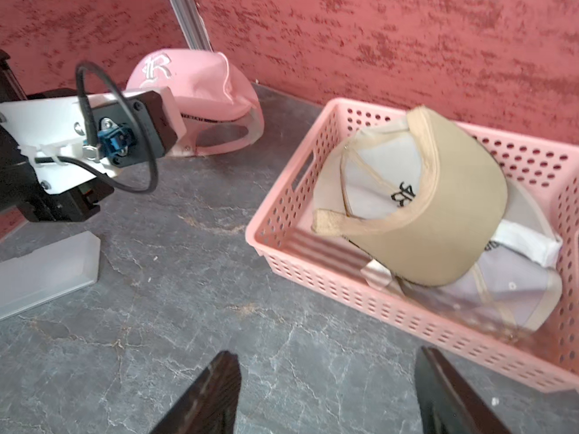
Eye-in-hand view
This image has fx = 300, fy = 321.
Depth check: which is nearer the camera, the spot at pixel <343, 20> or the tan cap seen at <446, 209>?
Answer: Pretty sure it's the tan cap seen at <446, 209>.
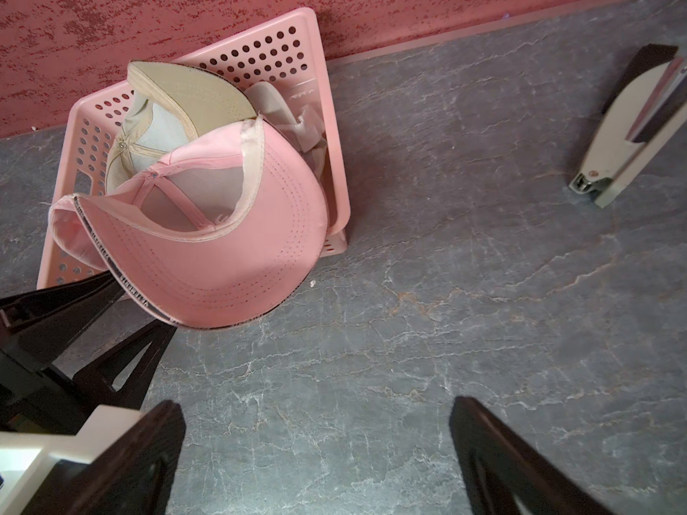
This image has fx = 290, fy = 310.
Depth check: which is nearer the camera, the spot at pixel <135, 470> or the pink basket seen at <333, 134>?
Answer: Pretty sure it's the spot at pixel <135, 470>.
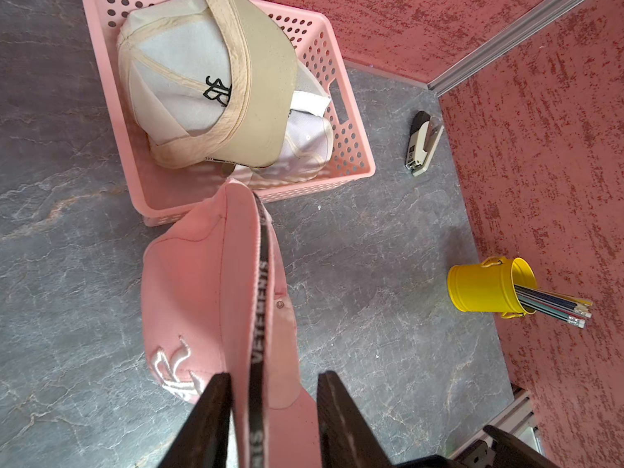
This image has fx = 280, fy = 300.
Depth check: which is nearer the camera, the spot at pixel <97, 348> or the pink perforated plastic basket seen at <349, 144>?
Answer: Pretty sure it's the spot at pixel <97, 348>.
